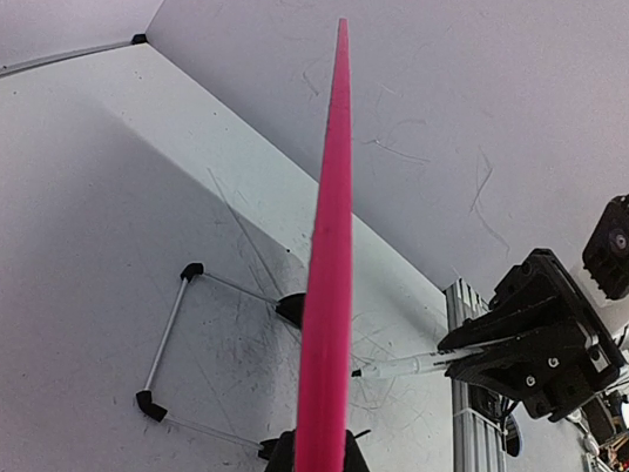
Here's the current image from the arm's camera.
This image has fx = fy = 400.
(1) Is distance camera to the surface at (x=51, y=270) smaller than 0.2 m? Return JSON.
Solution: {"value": false}
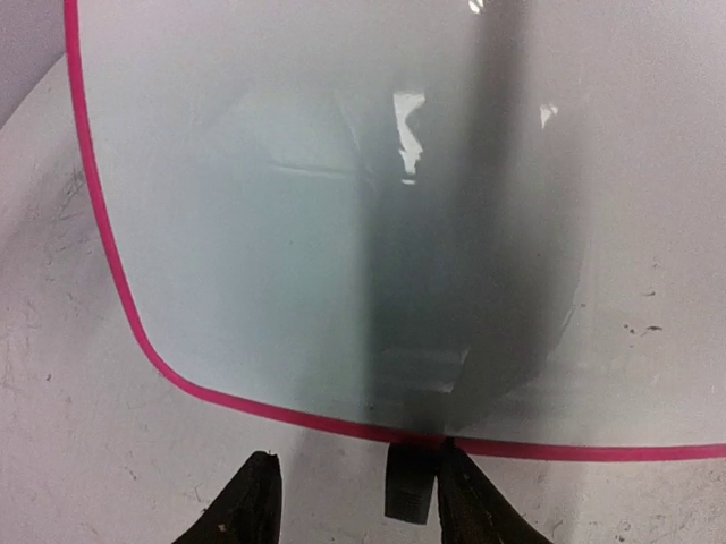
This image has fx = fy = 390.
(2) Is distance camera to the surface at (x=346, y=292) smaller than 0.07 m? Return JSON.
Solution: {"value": false}
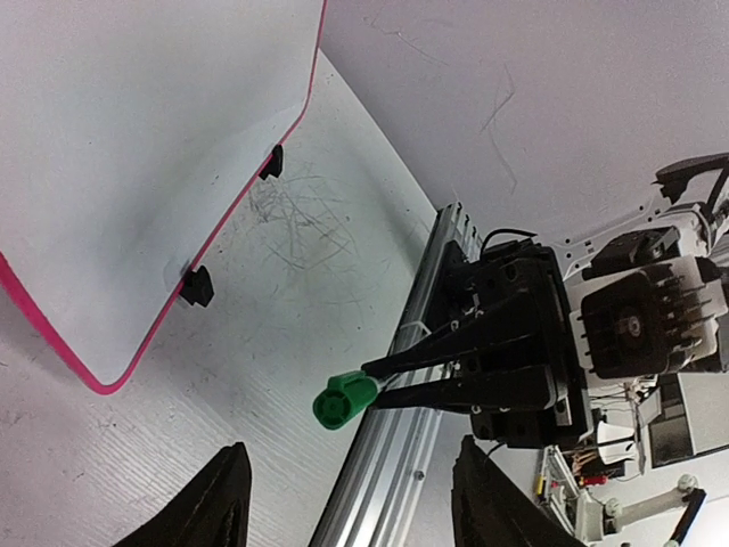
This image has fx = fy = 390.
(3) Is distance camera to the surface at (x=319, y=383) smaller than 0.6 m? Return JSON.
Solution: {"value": true}
